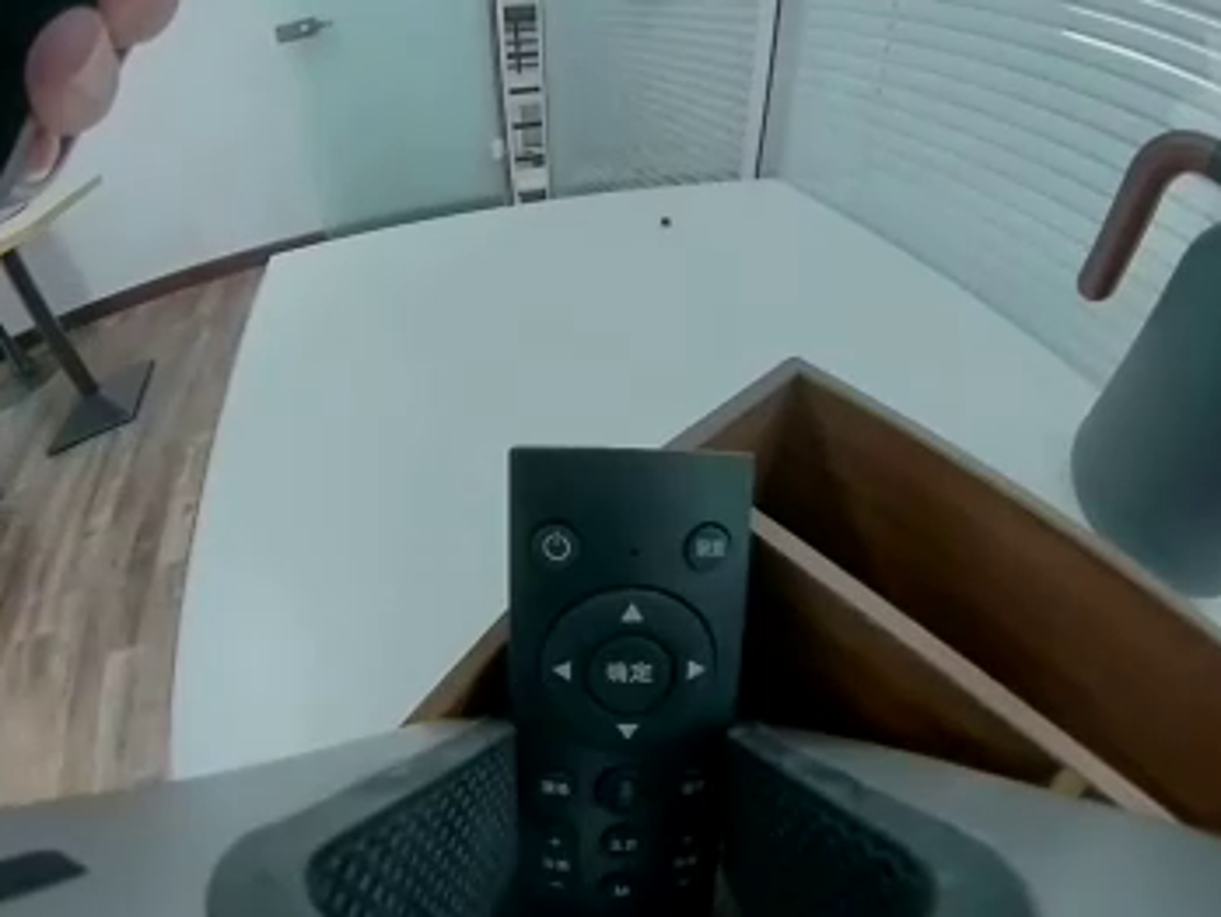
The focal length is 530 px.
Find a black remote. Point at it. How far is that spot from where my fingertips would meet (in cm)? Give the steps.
Where the fingertips would meet: at (595, 712), depth: about 10.7 cm
Black remote: at (634, 544), depth: about 10.0 cm
Ahead = object depth - fingertip depth = 10.0 - 10.7 = -0.7 cm
Right of the fingertips: about 0.8 cm
Down from the fingertips: about -3.8 cm
Distance = sqrt(ahead^2 + right^2 + down^2) = sqrt((-0.7)^2 + 0.8^2 + (-3.8)^2) = 3.9 cm
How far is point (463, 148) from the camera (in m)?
2.349
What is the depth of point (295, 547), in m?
0.231
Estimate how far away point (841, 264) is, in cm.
46.6
